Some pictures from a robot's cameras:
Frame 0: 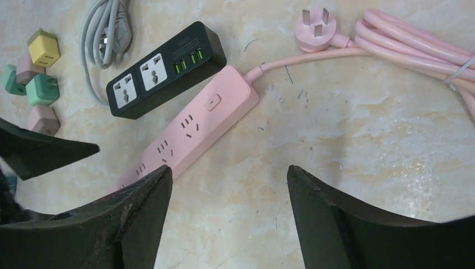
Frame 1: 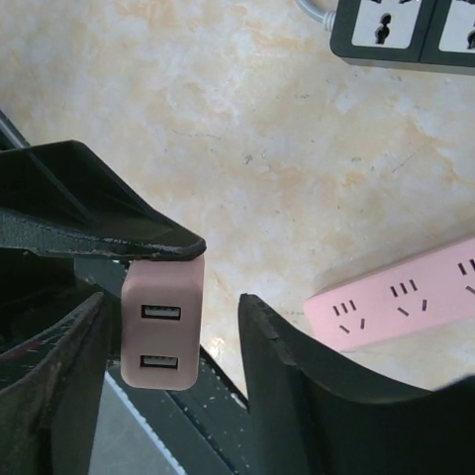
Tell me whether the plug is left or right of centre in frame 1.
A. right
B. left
B
